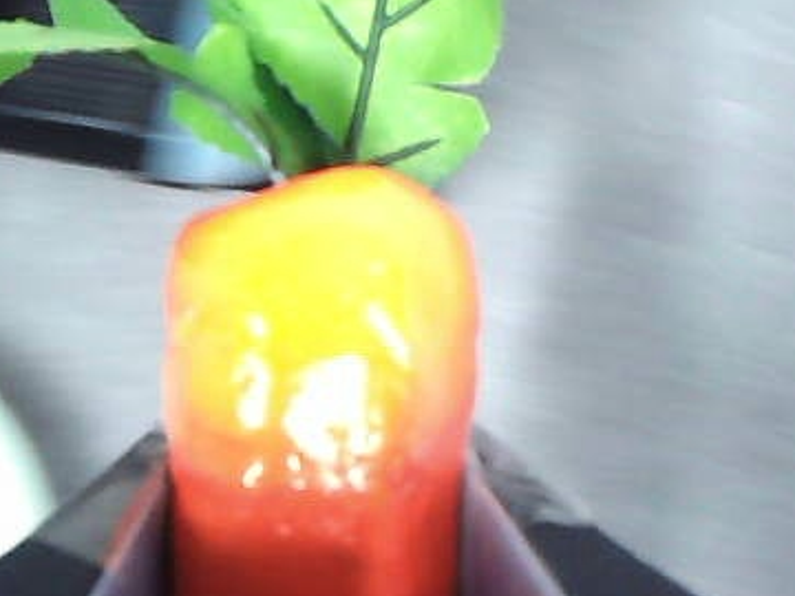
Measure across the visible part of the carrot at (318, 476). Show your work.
Actual size ~ 3.0 cm
Opposite edges: (173, 476), (460, 476)
Size in pixels = 460 - 173 = 287 px
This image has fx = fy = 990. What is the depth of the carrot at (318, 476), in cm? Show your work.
Distance = focal length * actual size / size in pixels = 990 * 3.0 / 287 = 10.3 cm
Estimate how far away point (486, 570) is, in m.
0.101
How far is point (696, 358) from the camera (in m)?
0.268
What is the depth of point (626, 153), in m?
0.299
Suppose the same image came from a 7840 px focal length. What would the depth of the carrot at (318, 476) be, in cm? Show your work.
Distance = focal length * actual size / size in pixels = 7840 * 3.0 / 287 = 82.0 cm
